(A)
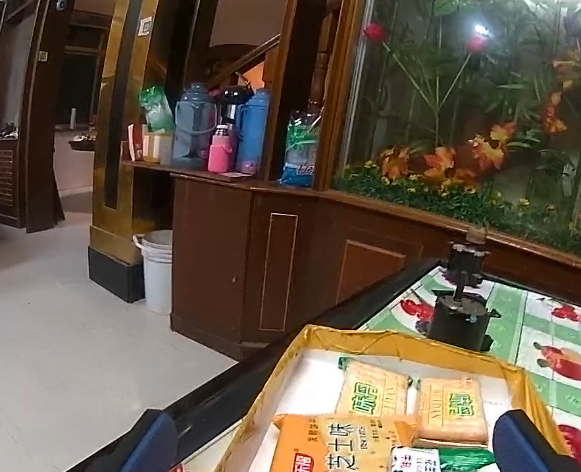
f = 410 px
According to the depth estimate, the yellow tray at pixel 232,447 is 0.175 m from the camera.
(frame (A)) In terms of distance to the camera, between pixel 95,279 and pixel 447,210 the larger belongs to pixel 95,279.
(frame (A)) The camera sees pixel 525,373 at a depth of 0.266 m.
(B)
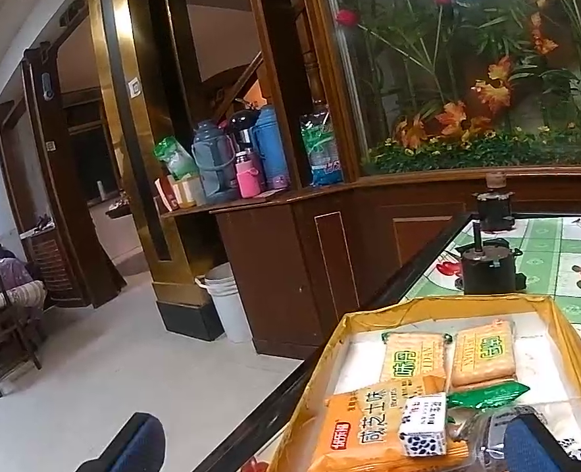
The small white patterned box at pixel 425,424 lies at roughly 0.153 m from the camera.
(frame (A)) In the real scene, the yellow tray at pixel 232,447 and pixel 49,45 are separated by 3.816 m, point to point.
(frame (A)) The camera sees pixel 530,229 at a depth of 1.207 m.
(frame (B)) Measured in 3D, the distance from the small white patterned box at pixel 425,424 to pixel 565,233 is 0.527 m.
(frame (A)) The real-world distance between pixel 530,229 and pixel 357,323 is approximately 1.107 m.
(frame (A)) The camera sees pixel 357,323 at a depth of 0.398 m.
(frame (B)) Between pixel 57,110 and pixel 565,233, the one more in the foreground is pixel 565,233.
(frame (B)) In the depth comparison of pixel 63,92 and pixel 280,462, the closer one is pixel 280,462.
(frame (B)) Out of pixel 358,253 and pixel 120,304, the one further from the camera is pixel 120,304.
